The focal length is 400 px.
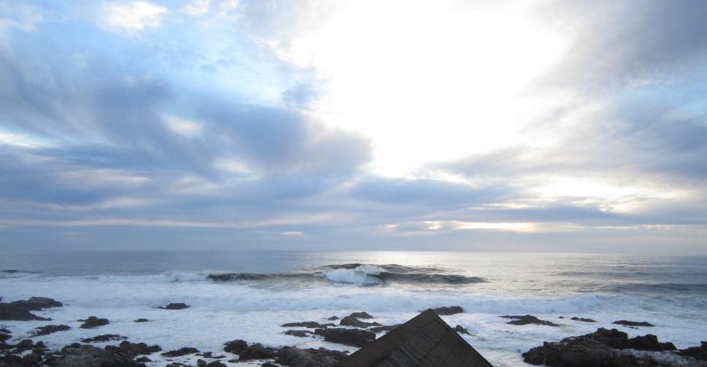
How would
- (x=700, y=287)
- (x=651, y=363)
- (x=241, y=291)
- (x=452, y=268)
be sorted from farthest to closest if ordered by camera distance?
(x=452, y=268)
(x=700, y=287)
(x=241, y=291)
(x=651, y=363)

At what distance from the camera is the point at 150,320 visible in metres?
20.2

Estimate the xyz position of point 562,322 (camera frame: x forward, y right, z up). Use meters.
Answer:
(21.47, 11.14, -7.43)

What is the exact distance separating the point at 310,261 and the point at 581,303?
2262 inches

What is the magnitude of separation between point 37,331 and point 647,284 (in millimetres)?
49168

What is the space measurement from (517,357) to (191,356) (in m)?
11.5

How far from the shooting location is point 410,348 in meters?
4.59

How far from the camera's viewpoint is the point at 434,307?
25422mm

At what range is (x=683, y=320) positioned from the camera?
2279 cm

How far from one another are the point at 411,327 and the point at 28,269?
67.5m

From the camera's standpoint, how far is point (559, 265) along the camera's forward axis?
74.0 metres

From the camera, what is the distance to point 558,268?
6312cm

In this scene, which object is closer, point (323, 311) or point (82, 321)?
point (82, 321)

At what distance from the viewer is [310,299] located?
26390 mm

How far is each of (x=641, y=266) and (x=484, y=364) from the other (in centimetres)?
7890

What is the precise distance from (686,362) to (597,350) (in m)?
2.19

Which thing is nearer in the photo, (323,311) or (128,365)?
(128,365)

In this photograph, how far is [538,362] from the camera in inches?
527

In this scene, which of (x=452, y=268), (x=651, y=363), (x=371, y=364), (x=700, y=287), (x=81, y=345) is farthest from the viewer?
(x=452, y=268)

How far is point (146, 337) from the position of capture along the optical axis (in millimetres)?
16307

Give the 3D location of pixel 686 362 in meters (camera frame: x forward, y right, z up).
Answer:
(11.68, 9.59, -5.17)

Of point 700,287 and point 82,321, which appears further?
point 700,287

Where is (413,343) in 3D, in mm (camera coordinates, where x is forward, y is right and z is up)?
(4761, 715, -1905)
